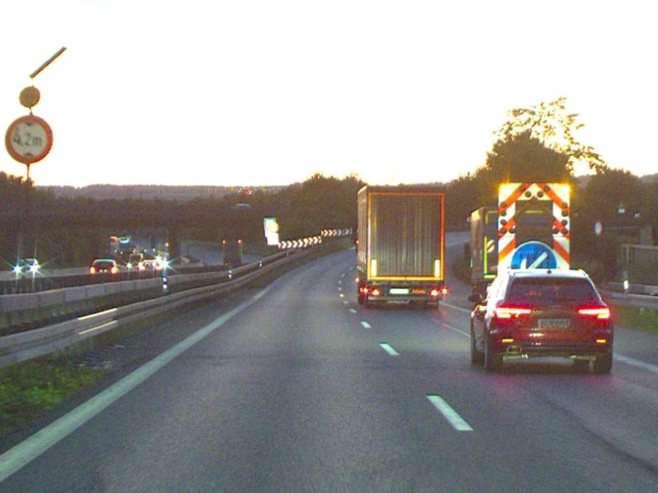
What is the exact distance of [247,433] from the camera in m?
23.9

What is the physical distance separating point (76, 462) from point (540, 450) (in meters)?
3.91

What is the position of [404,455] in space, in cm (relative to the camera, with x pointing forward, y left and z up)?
(2121, -61, -167)

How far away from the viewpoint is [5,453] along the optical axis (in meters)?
21.3

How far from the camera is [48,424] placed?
24.9 metres

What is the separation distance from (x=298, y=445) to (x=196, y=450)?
3.65ft

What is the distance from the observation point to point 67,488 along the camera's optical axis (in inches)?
704

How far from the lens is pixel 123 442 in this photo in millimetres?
22477

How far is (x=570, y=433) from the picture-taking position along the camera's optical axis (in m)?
23.9

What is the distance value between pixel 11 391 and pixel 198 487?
10.0 m

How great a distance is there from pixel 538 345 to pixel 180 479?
1688 centimetres

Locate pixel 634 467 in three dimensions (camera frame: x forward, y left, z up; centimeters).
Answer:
(1993, -230, -166)

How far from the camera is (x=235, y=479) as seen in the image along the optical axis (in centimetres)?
1897

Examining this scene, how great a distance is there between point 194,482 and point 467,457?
289 cm

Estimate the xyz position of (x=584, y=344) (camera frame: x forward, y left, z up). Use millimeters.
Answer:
(35350, -3406, -1296)

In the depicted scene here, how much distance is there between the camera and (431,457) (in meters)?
20.8

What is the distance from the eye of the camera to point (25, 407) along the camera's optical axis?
26.9 metres
